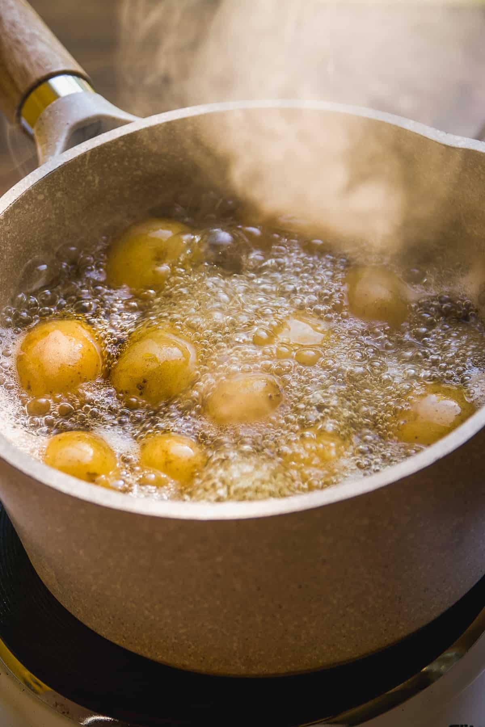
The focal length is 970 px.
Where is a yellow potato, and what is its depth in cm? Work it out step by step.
Pixel: (146, 253)
Edge pixels: (108, 282), (185, 225)
Size in pixels = √((185 − 108)² + (282 − 225)²) = 96 px
Real size ≈ 3.9 cm
Distance from the camera = focal length × real size / size in pixels = 970 × 3.9 / 96 = 39.4 cm
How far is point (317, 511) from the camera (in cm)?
24.6
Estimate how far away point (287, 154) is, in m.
0.39
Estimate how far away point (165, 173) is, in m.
0.39
